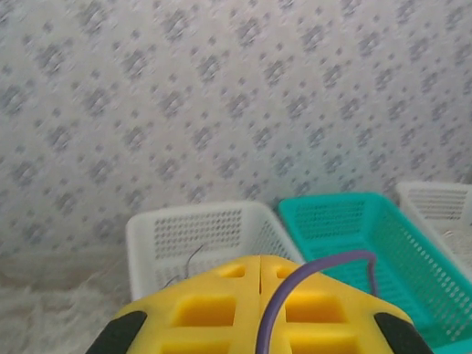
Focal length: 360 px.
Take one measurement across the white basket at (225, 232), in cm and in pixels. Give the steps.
Real size ≈ 26.7 cm
Edges: (128, 258), (281, 225)
Size in pixels = √((281 − 128)² + (258 − 225)²) = 157 px
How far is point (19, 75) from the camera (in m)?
0.509
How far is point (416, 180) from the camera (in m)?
0.881
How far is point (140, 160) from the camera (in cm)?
63.1
